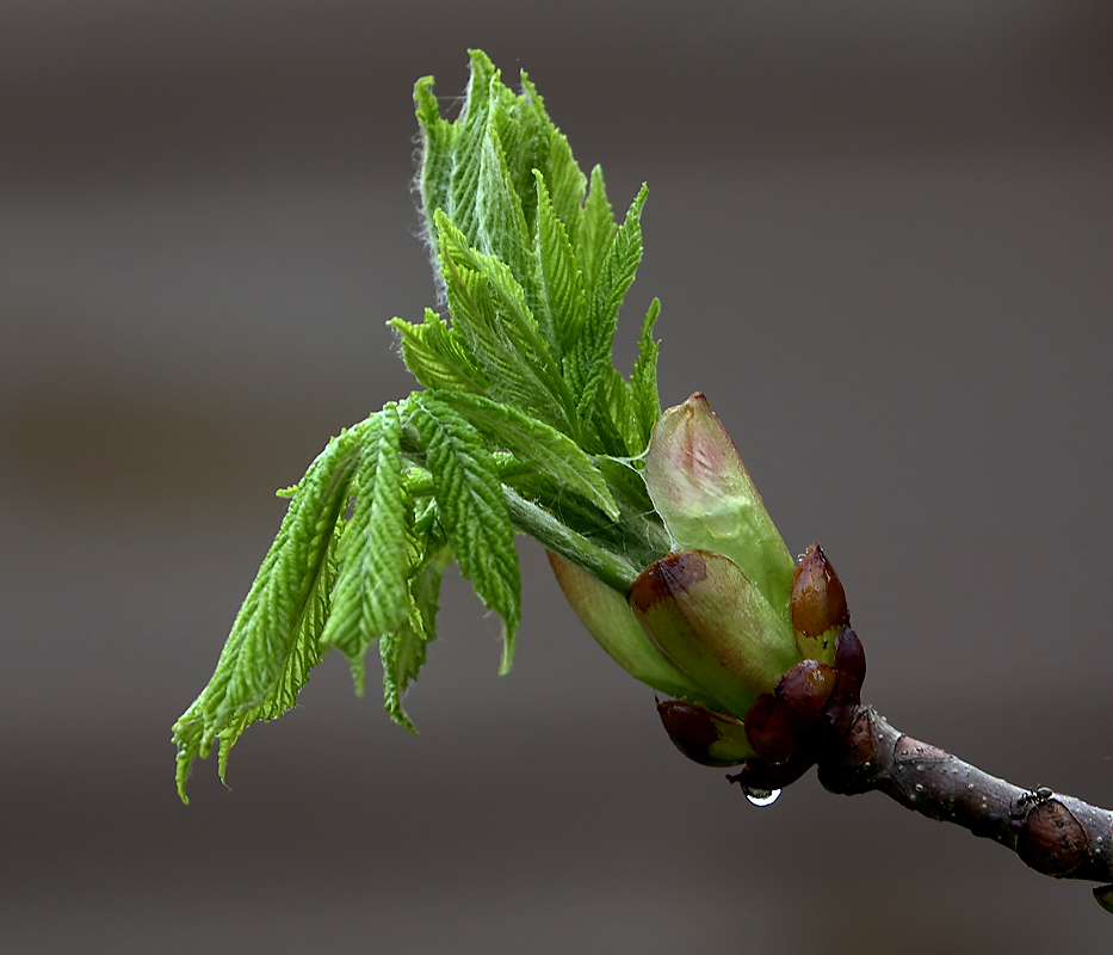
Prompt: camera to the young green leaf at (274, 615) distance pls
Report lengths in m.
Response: 0.141 meters

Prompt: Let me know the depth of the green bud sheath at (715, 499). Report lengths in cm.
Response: 15.7 centimeters

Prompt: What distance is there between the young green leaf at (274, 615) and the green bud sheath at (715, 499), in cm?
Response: 4.9 centimeters

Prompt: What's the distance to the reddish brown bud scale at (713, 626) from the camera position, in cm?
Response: 14.9 centimeters

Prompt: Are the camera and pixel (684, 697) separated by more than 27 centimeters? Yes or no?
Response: No

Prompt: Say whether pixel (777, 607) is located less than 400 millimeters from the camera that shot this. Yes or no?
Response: Yes

